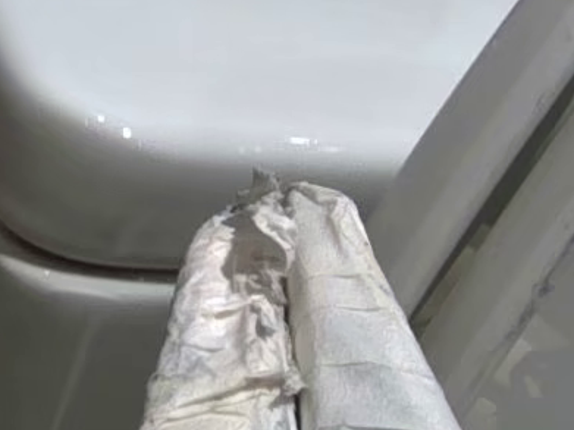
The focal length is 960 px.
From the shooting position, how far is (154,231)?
16.9cm

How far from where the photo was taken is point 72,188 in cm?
16.0

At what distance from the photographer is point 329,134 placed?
0.597ft

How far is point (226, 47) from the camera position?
19.3 cm

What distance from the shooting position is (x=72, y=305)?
169mm

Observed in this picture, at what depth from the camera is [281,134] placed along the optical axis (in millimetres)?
176

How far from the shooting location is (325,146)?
7.13 inches
